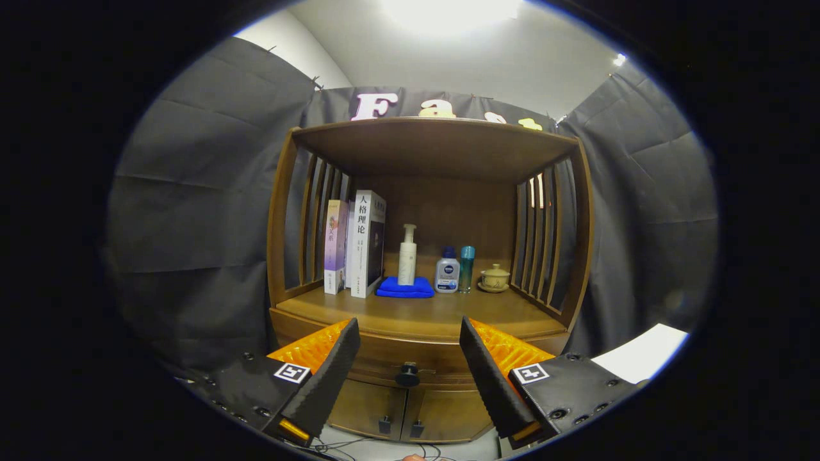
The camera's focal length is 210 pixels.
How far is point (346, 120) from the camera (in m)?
1.075
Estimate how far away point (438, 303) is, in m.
0.443
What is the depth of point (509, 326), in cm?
30.8
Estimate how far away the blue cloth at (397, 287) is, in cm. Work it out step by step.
Real size ≈ 12.3 cm
Opposite edges: (378, 287), (431, 287)
Size in the image = 431 − 378 = 53 px
Distance from the camera = focal length × real size ÷ size in the image = 210 × 12.3 ÷ 53 = 48.7 cm
